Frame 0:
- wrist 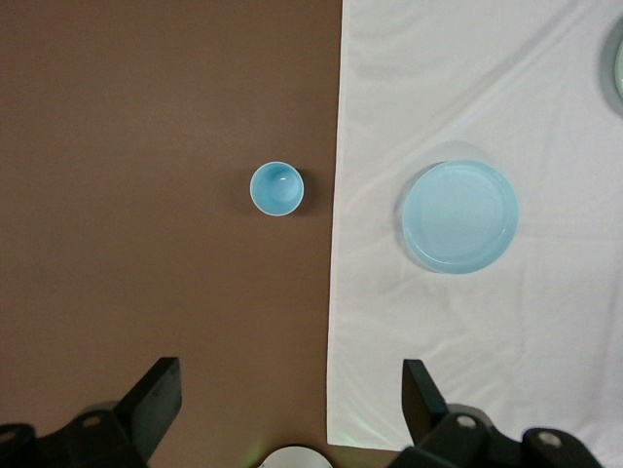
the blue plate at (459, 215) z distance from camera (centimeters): 61
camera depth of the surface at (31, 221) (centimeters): 64
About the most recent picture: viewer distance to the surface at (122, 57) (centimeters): 58
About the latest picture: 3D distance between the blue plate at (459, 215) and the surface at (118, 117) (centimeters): 57
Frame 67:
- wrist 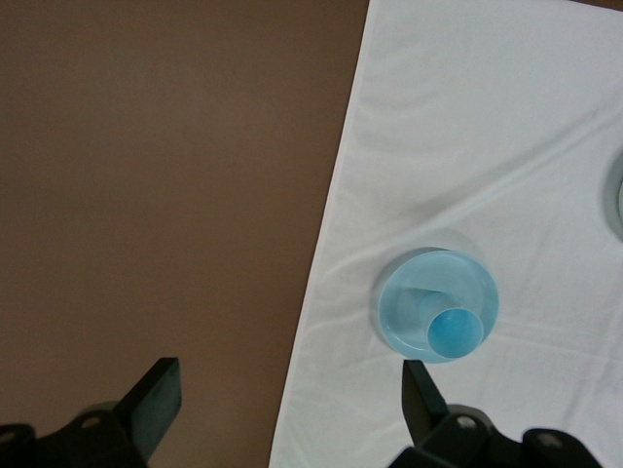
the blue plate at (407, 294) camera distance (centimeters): 58
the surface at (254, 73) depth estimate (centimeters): 51
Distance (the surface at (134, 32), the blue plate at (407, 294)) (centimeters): 54
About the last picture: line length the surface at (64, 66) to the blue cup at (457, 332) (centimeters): 66
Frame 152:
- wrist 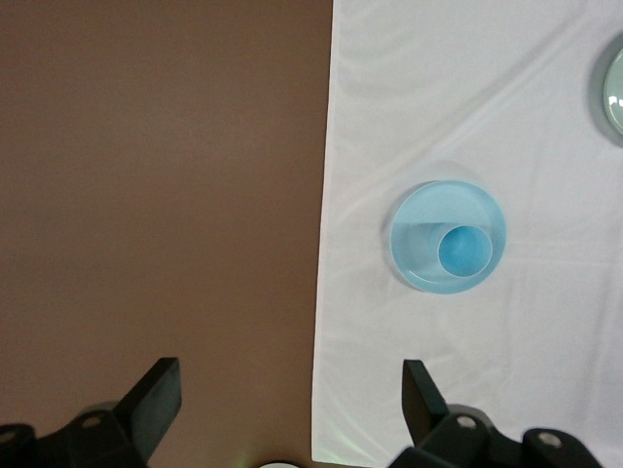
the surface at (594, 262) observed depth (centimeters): 61
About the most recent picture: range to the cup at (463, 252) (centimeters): 57
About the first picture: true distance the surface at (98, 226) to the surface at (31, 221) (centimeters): 12
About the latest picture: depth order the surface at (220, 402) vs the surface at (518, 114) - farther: surface at (220, 402)
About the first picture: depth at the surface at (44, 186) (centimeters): 62
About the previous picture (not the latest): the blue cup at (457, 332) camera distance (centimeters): 54
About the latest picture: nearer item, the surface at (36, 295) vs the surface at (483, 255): surface at (483, 255)
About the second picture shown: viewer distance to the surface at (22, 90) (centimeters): 52
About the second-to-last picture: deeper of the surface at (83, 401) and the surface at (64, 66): surface at (83, 401)
